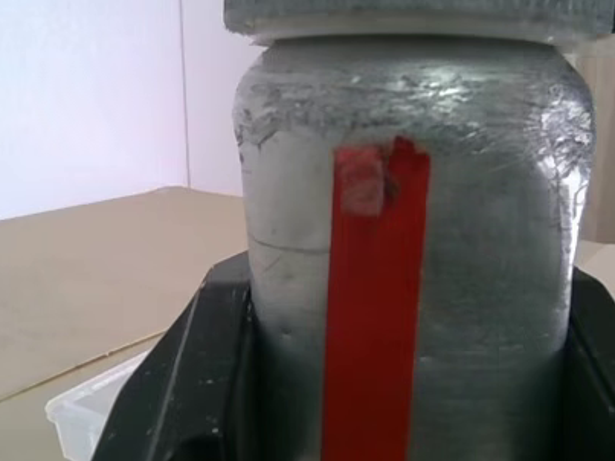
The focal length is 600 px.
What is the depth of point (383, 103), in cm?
6.0
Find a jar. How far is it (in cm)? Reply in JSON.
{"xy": [412, 367], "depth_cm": 6.3}
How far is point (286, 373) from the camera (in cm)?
7.0
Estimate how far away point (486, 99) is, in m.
0.060
